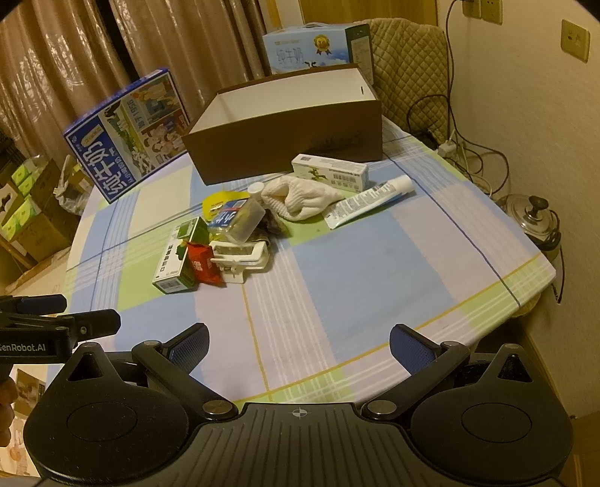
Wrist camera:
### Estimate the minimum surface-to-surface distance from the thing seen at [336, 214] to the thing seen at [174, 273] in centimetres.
19.3

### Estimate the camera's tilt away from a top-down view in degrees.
42

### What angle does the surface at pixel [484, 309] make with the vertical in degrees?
90

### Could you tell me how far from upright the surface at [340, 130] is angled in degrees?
2

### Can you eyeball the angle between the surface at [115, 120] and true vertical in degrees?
3

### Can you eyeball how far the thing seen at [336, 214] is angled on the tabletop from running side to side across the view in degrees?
17

